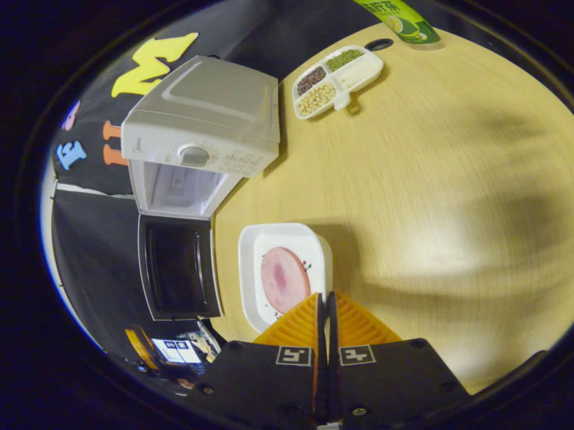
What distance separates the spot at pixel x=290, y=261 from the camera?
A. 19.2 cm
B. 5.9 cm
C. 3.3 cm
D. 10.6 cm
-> A. 19.2 cm
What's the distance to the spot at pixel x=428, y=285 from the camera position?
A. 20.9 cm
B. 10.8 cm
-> B. 10.8 cm
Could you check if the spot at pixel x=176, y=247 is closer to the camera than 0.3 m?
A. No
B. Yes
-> A. No
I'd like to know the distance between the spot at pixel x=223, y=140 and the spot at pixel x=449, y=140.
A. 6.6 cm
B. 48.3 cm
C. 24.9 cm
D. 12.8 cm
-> C. 24.9 cm
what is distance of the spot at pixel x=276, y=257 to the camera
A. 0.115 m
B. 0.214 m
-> B. 0.214 m
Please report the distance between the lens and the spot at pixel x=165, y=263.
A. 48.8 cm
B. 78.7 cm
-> A. 48.8 cm
